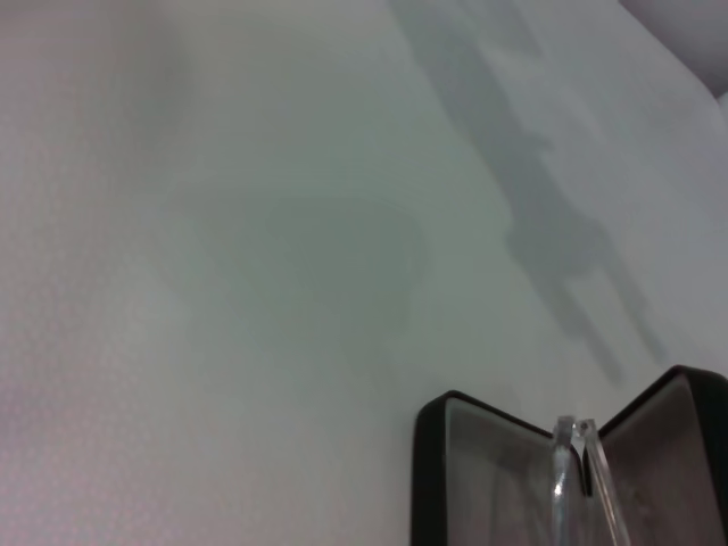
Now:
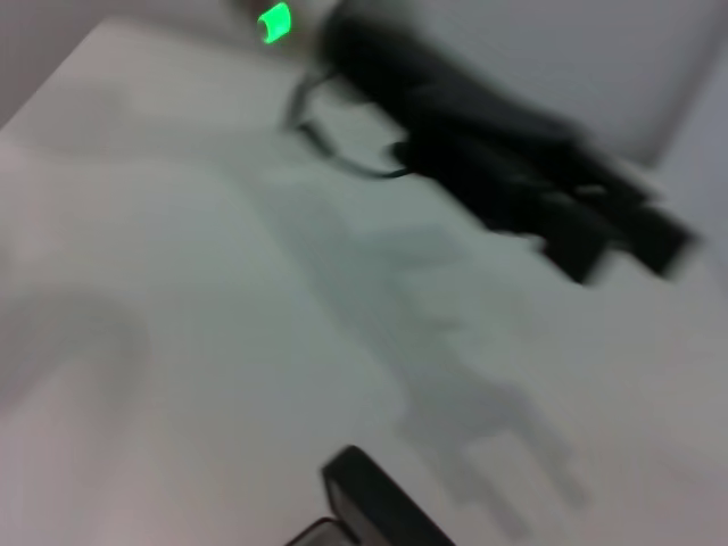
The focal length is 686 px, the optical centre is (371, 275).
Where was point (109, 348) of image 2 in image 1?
[128, 72]
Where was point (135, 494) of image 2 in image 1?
[155, 301]
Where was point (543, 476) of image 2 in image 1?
[607, 402]
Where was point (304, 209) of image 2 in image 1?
out of view
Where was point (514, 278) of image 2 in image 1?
[587, 161]
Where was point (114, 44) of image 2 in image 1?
out of view
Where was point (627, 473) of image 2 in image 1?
hidden
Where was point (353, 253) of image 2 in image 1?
[431, 64]
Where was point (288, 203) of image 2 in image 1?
out of view
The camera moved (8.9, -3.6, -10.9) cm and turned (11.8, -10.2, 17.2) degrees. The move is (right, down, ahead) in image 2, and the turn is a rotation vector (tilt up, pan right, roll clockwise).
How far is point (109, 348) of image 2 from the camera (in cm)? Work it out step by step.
Match in image 1: (128, 72)
Lens distortion: small
Without the rotation = (128, 72) rotated by (-11.8, 10.2, -17.2) degrees = (238, 280)
Disparity in x = 238 - 109 = 129 px
Pixels from centre = 238 - 371 = -133 px
Depth = (focal length × move right - pixels from centre × move ahead) / disparity = (686 × 8.9 - (-133) × (-10.9)) / 129 = (6105.4 - 1449.7) / 129 = 4655.7 / 129 = 36.1 cm
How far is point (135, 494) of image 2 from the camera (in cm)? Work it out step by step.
Match in image 1: (155, 301)
Lens distortion: small
Without the rotation = (155, 301) rotated by (-11.8, 10.2, -17.2) degrees = (315, 486)
Disparity in x = 315 - 135 = 180 px
Pixels from centre = 315 - 371 = -56 px
Depth = (focal length × move right - pixels from centre × move ahead) / disparity = (686 × 8.9 - (-56) × (-10.9)) / 180 = (6105.4 - 610.4) / 180 = 5495 / 180 = 30.5 cm
